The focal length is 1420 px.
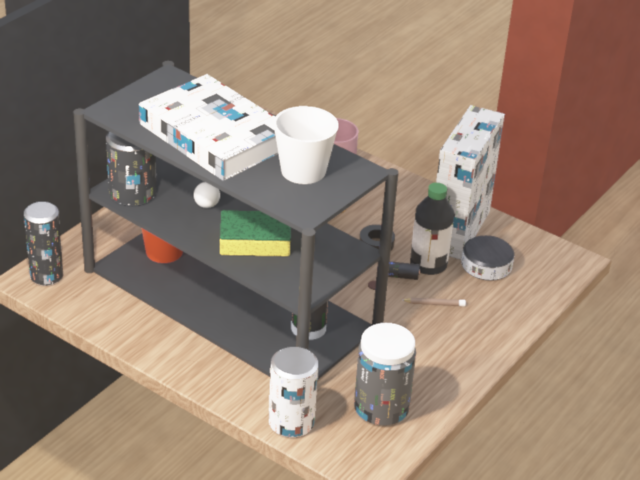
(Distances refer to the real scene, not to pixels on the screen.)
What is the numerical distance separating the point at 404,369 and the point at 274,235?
0.927 ft

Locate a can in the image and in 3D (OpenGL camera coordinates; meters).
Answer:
(293,391), at (-0.037, -0.210, -1.979)

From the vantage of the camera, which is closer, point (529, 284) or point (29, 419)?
point (529, 284)

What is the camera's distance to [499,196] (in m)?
3.359

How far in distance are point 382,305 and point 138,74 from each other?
2.570ft

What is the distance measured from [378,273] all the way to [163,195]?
14.21 inches

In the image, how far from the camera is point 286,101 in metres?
3.979

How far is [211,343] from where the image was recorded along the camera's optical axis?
2191 mm

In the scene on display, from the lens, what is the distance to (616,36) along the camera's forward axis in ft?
10.779

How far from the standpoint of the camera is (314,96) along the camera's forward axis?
400.7cm

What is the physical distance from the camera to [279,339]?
2194 mm

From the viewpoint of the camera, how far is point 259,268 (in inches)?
82.41

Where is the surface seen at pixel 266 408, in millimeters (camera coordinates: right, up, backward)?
(-78, -247, -2085)

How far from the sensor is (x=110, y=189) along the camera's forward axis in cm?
219.7

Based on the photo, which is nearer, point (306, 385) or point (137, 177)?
point (306, 385)

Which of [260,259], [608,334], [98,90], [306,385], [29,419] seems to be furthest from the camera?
[608,334]

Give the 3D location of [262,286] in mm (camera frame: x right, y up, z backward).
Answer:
(-83, -67, -2061)

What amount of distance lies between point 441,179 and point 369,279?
0.201 m
